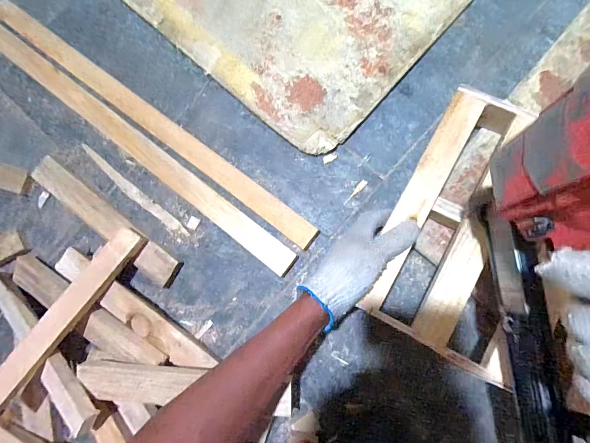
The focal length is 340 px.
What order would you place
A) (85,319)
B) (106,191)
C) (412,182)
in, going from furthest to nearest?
(106,191) → (85,319) → (412,182)

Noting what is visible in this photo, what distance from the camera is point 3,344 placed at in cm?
56.4

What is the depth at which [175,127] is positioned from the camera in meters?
0.525

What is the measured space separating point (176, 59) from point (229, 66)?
0.102 metres

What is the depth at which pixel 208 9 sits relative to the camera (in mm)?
529

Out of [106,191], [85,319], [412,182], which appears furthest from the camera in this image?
[106,191]

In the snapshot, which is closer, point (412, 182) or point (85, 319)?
point (412, 182)

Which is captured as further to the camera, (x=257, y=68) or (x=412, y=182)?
(x=257, y=68)

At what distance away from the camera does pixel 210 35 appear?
52.1cm

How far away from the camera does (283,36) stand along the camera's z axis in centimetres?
50.8

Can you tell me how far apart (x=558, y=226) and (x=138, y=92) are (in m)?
0.561

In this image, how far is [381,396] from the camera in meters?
0.468

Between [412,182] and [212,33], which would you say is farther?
[212,33]

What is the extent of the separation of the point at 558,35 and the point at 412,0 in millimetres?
206

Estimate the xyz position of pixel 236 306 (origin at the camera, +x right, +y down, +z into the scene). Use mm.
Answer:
(-83, 122, 495)

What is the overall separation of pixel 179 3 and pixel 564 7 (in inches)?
21.90

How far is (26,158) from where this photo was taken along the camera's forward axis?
541 millimetres

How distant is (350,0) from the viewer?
1.652 feet

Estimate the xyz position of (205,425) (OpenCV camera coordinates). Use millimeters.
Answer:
(-79, 180, 304)

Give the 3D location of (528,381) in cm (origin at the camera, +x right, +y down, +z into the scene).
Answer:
(21.0, 14.4, 30.4)

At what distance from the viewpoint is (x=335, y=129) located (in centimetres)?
48.5

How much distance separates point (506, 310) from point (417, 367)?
0.188m

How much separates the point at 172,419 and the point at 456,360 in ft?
0.967
